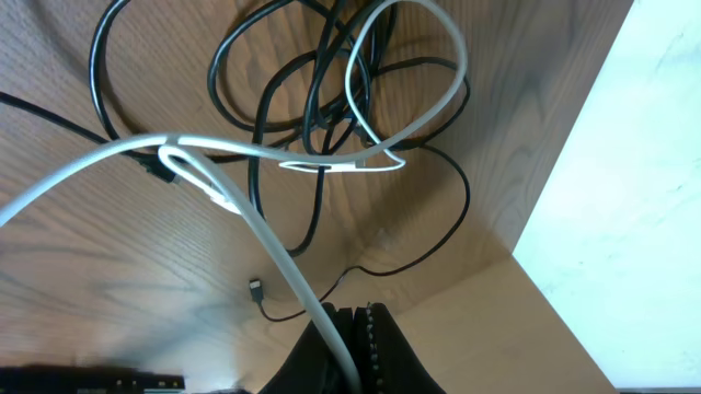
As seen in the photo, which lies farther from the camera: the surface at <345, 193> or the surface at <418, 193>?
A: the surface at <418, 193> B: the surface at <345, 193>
A
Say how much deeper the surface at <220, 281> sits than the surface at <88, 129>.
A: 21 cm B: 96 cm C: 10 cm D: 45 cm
A
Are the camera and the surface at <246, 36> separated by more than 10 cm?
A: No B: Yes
B
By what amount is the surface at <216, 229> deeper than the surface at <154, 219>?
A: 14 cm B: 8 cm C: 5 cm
C
